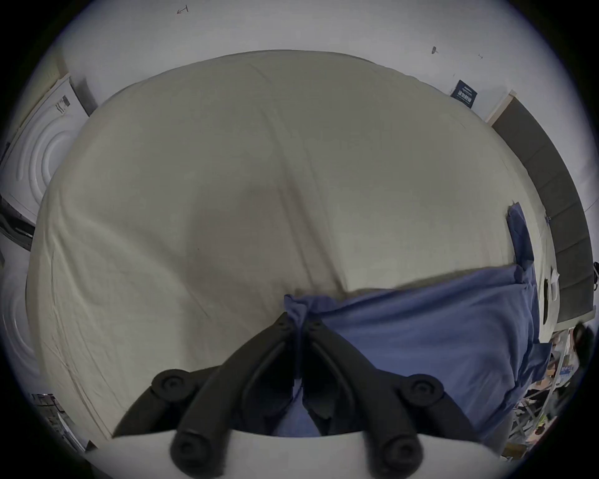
Question: Say how far the surface at (227, 347) is from the surface at (260, 186). Use cm.
Answer: 12.8cm

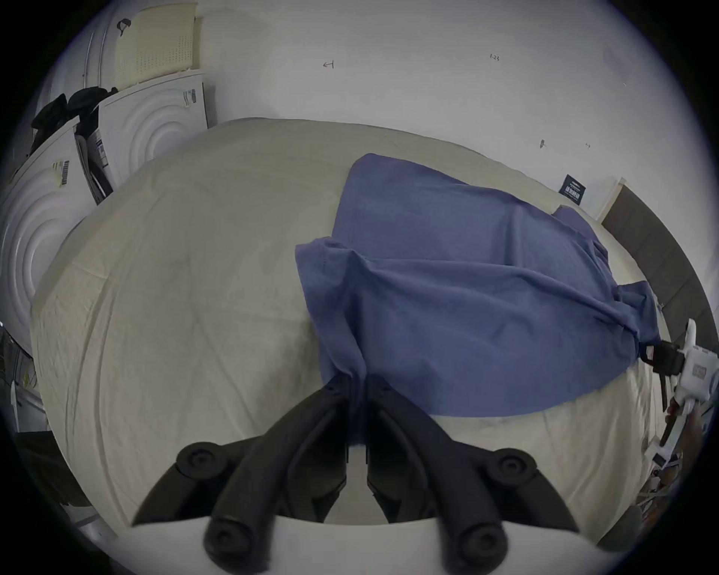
Question: Say how far the surface at (384, 170) is from the surface at (469, 409). Use cm.
Answer: 30.3cm

